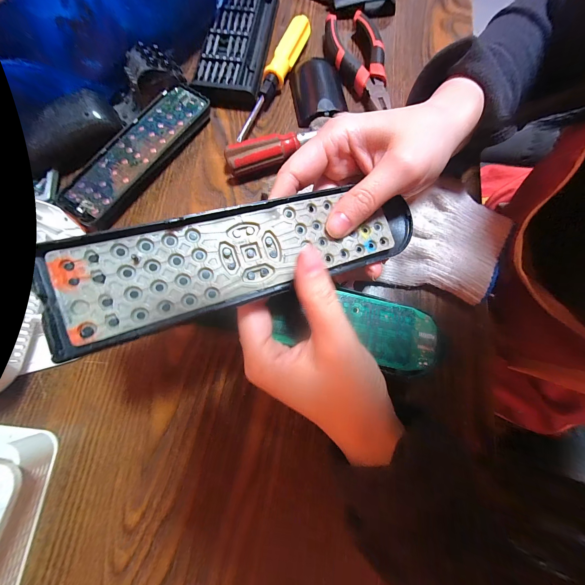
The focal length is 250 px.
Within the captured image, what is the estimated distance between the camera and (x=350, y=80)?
0.245m

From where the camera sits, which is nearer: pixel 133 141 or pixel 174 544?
pixel 174 544

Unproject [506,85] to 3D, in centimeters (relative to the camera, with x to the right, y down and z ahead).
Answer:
(13.4, -12.9, 15.6)

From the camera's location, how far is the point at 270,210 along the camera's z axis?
0.135m

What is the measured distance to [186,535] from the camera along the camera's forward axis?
6.28 inches

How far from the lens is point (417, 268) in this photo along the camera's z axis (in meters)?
0.200

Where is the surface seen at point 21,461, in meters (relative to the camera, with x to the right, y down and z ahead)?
(-0.163, 0.101, 0.149)

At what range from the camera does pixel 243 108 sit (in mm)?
246

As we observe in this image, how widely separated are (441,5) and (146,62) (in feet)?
1.056

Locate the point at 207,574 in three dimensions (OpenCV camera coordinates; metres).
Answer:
(-0.053, 0.176, 0.155)

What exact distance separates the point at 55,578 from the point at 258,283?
0.729ft

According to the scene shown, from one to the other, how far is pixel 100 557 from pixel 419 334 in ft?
0.807

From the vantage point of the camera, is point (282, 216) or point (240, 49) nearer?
point (282, 216)

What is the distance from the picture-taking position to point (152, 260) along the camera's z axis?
0.380ft

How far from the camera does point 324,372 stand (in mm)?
122

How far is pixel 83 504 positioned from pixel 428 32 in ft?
1.716

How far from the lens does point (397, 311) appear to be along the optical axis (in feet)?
0.532

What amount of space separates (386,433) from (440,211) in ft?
0.591

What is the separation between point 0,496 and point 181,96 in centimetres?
31.6

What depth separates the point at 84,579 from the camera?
0.153 metres

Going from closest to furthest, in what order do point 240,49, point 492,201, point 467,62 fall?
point 467,62, point 240,49, point 492,201

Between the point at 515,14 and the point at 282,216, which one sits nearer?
the point at 282,216

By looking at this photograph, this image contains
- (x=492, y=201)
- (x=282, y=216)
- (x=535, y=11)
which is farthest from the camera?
(x=492, y=201)
